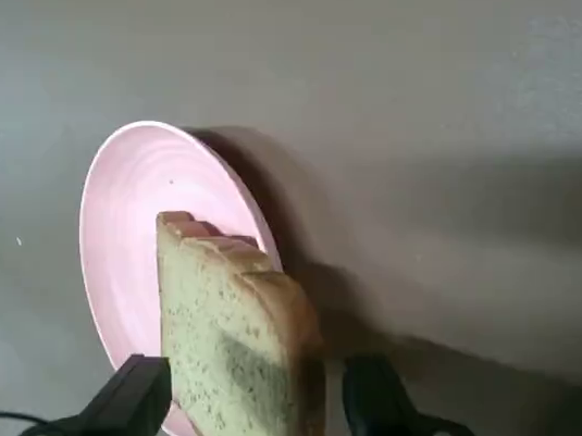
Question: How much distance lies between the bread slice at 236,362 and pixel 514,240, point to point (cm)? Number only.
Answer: 12.1

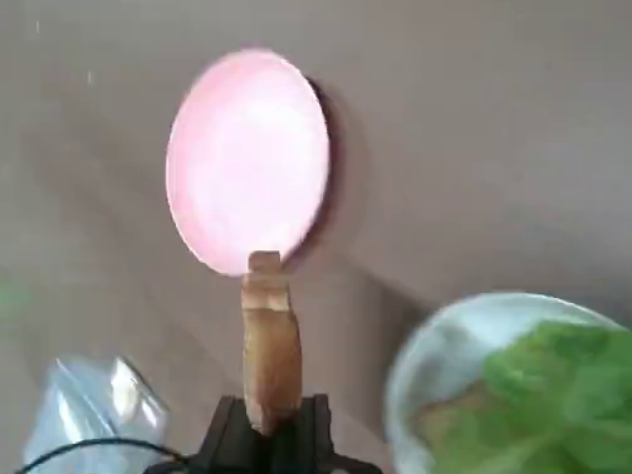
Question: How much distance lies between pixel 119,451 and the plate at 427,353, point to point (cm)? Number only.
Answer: 34.3

